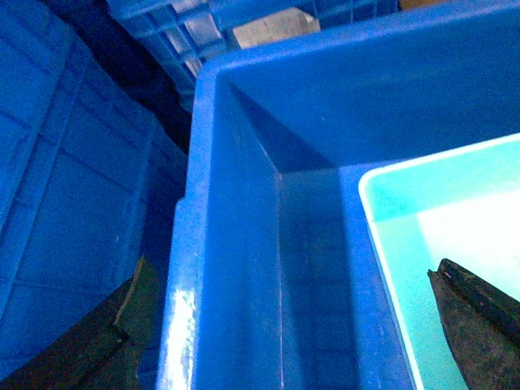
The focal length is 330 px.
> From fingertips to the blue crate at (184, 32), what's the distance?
14.1 in
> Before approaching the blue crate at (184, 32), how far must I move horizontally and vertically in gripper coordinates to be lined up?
left: 3.9 in and up: 1.8 in
